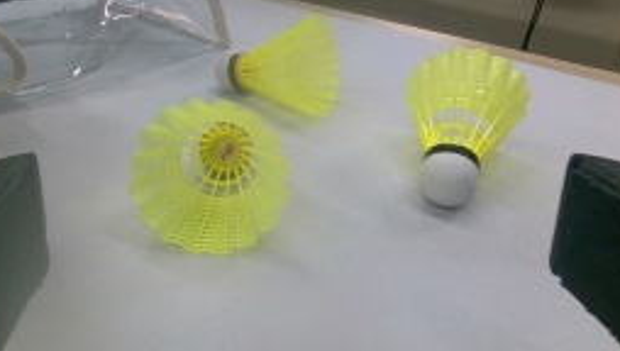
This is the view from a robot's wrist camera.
I wonder if the spot at pixel column 386, row 35 is further away from the camera than the spot at pixel column 23, row 271.

Yes.

what depth is the spot at pixel column 582, row 320 at

~20.9 centimetres.

Depth to the spot at pixel column 84, row 335, please.

~18.0 centimetres.

What's the straight distance from the spot at pixel column 569, row 315 over to the spot at pixel column 582, row 320?

~0.4 centimetres.

what is distance of the spot at pixel column 176, row 342 to the camera

~18.2 centimetres.

